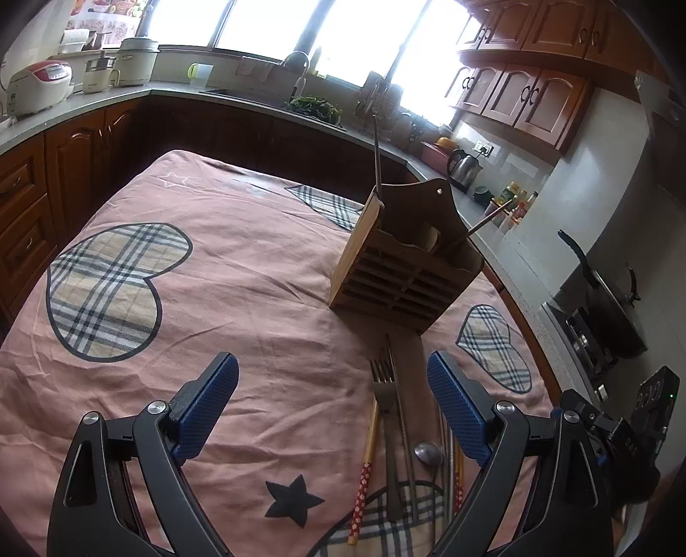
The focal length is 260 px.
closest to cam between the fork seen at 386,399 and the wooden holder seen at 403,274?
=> Should be the fork.
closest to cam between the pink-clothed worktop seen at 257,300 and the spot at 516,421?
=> Should be the spot at 516,421.
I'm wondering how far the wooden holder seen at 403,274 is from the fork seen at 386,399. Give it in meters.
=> They're about 0.134 meters apart.
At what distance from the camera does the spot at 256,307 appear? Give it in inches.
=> Depth: 10.6 inches.
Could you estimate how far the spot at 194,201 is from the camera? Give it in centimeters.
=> 36.3 centimeters or so.
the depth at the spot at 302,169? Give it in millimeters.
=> 1258 millimeters, roughly.
